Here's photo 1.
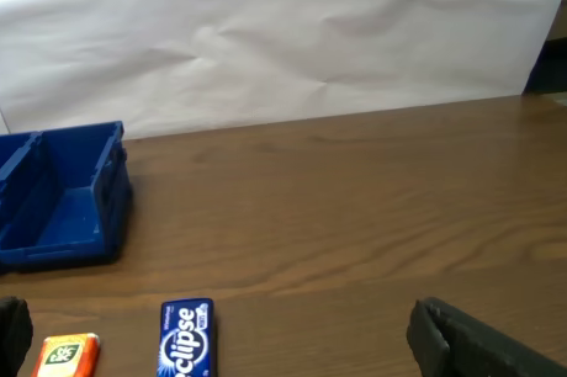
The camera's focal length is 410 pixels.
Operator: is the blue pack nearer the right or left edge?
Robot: left
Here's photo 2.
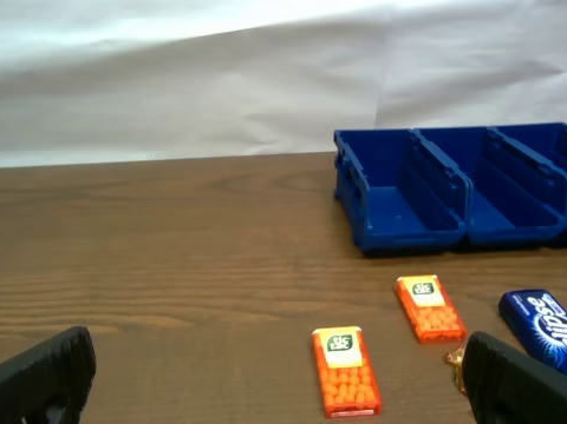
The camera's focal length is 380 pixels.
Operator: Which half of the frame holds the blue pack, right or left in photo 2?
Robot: right
